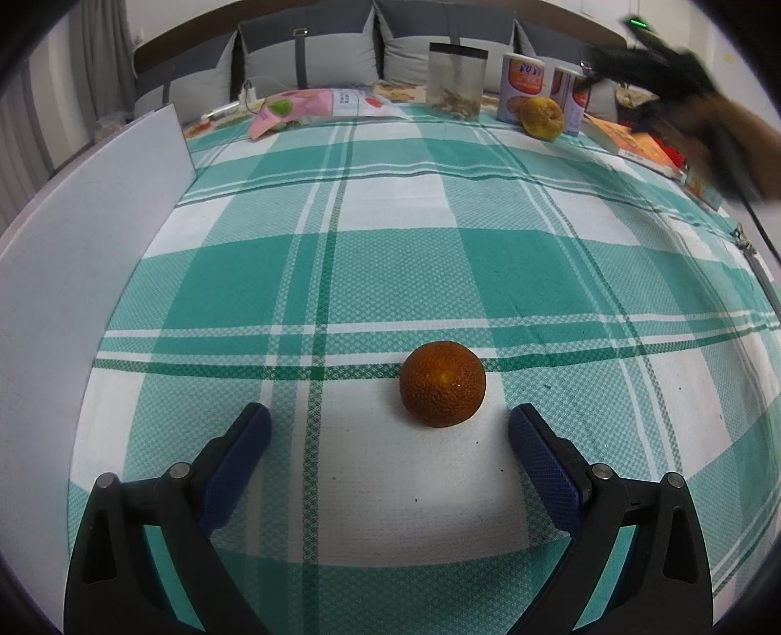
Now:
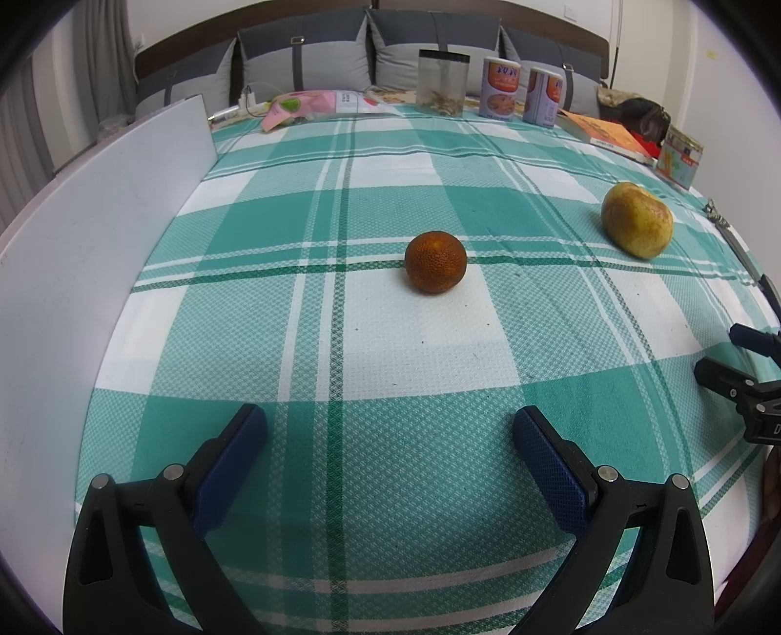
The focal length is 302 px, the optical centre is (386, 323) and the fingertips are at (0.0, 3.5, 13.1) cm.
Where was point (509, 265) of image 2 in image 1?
[538, 372]
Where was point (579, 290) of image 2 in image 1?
[618, 400]
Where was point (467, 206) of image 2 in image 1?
[488, 263]
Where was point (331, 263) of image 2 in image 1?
[305, 365]
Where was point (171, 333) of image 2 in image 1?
[131, 440]
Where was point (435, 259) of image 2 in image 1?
[441, 401]
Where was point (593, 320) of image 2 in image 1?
[628, 444]
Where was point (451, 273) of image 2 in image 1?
[462, 415]
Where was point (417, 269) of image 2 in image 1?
[416, 410]
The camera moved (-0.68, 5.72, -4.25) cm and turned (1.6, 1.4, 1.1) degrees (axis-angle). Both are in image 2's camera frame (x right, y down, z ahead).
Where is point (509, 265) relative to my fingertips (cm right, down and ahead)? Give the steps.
Match in image 1: (538, 372)
Lens distortion: significant, but it mostly cancels in the depth
With the camera's turn undone = (538, 372) rotated by (-1.6, -1.4, -1.1) degrees = (531, 377)
Parallax in y = 377 − 265 = 112 px
Pixels from centre = 377 − 323 = 54 px
Depth = (focal length × move down − pixels from centre × move ahead) / parallax = (302 × 5.72 − 54 × (-4.25)) / 112 = (1727.44 − (-229.5)) / 112 = 1956.94 / 112 = 17.5 cm
Right of the camera ≈ 7.6 cm
Down from the camera ≈ -3.6 cm
Offset = (right, down, depth) − fingertips = (7.6, -3.6, 17.5) − (0.0, 3.5, 13.1) = (7.6, -7.1, 4.4) cm
Between the fingers? no
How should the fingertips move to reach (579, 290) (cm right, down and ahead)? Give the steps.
Match in image 1: (618, 400)
Lens distortion: too large to triangulate
Depth by eye ≈ 15.4 cm
Right of the camera ≈ 11.6 cm
Down from the camera ≈ -1.9 cm
Offset = (right, down, depth) − fingertips = (11.6, -1.9, 15.4) − (0.0, 3.5, 13.1) = (11.6, -5.4, 2.3) cm
Between the fingers? no
